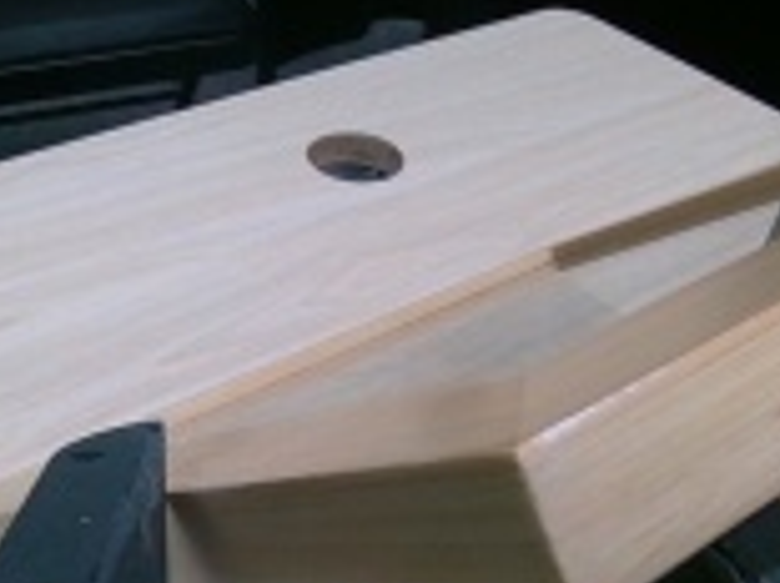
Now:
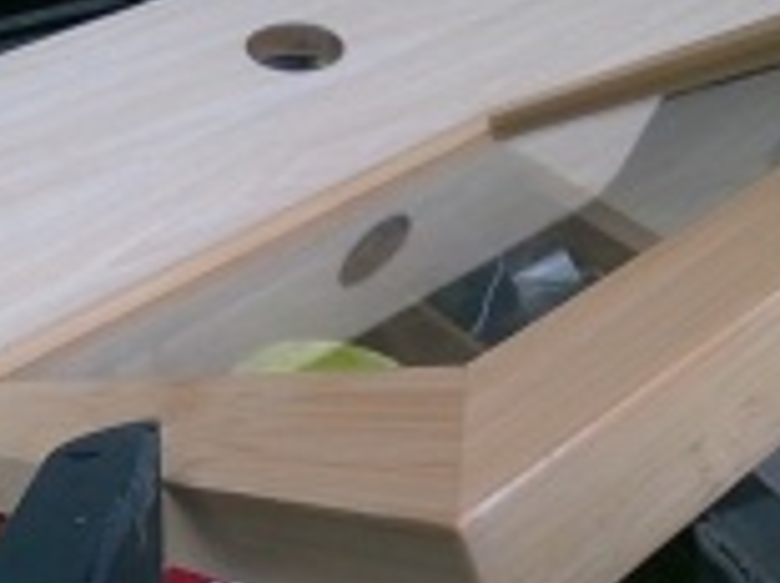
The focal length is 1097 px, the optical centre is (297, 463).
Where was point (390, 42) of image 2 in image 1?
[449, 159]
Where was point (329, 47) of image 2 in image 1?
[388, 159]
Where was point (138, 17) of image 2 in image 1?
[200, 116]
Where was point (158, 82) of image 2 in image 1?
[219, 182]
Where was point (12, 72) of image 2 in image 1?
[76, 162]
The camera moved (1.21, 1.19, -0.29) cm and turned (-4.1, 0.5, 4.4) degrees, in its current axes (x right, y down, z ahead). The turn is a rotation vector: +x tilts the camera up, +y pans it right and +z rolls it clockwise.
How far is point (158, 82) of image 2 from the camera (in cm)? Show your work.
Match in image 1: (219, 182)
Lens distortion: small
Corrected for the turn = (219, 182) rotated by (4.1, -0.5, -4.4) degrees = (183, 104)
Disparity in x = 183 − 158 = 25 px
Pixels from centre = 183 − 297 = -114 px
Depth = (focal length × move right − pixels from centre × move ahead) ÷ disparity = (1097 × 1.21 − (-114) × (-0.29)) ÷ 25 = (1327.37 − 33.06) ÷ 25 = 1294.31 ÷ 25 = 51.8 cm
